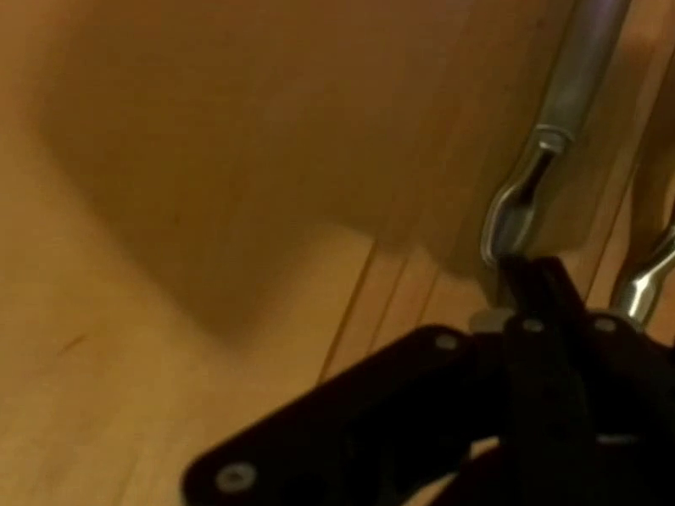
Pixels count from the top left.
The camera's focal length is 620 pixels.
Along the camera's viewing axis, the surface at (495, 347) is 12 centimetres out.
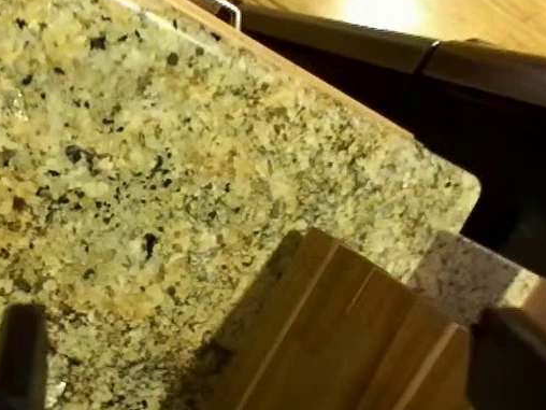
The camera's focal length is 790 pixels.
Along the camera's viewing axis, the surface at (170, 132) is 60 centimetres out.
